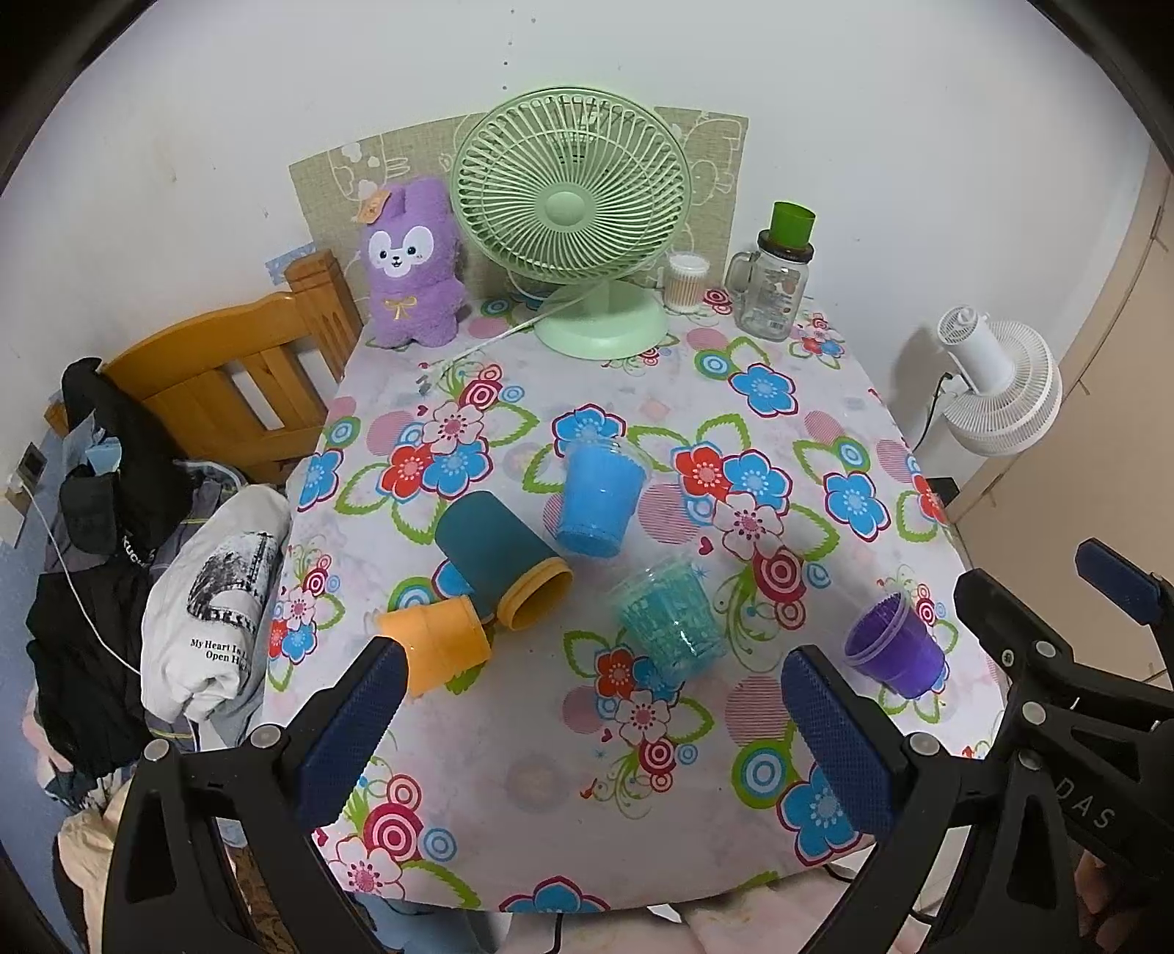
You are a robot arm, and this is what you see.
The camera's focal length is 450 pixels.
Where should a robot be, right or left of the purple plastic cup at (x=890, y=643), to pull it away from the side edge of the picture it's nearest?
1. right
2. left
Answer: 2
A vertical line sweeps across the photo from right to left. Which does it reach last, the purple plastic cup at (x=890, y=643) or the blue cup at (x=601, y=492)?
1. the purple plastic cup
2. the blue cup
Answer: 2
